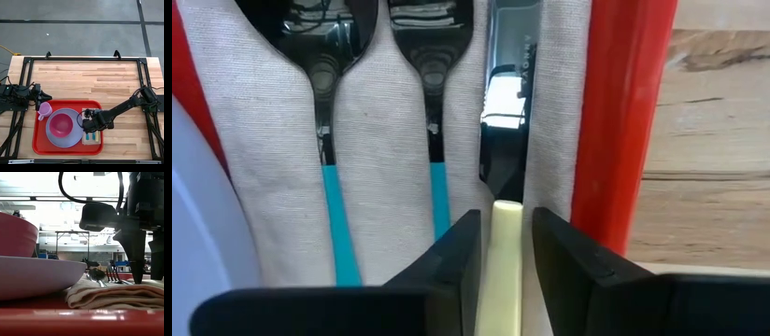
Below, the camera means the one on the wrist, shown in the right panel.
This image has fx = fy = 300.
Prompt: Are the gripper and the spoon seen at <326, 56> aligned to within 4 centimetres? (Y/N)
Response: N.

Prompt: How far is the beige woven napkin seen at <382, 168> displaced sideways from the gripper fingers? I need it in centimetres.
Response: 4.4 centimetres left.

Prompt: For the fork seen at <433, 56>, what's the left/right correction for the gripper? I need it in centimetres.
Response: 2.4 centimetres left.

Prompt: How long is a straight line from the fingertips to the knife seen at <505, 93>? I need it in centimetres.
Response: 4.4 centimetres.

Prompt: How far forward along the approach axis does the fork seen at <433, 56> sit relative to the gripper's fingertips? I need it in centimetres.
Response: 0.5 centimetres.

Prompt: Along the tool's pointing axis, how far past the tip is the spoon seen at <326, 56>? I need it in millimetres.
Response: 6 millimetres.

